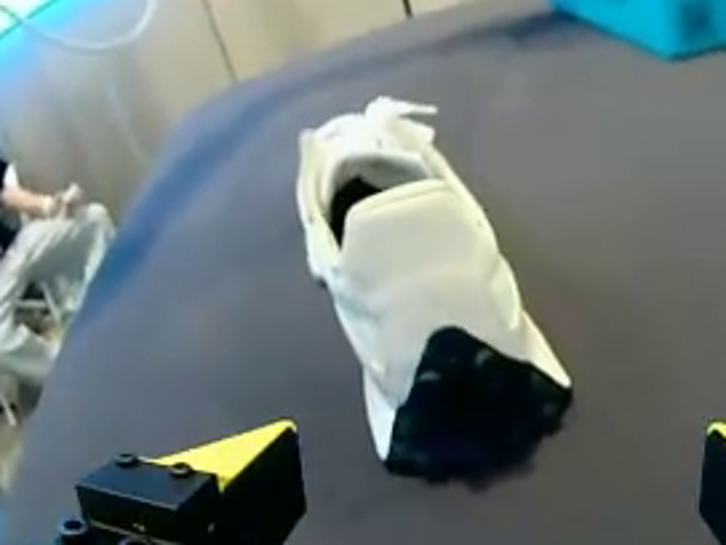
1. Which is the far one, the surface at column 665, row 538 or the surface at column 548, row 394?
The surface at column 548, row 394.
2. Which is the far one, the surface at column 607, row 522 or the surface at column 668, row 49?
The surface at column 668, row 49.
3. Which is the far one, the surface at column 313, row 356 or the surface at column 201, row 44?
The surface at column 201, row 44.
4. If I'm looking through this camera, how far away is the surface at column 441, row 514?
220 mm.
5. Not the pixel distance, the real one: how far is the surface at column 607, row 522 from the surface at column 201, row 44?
2080 mm.
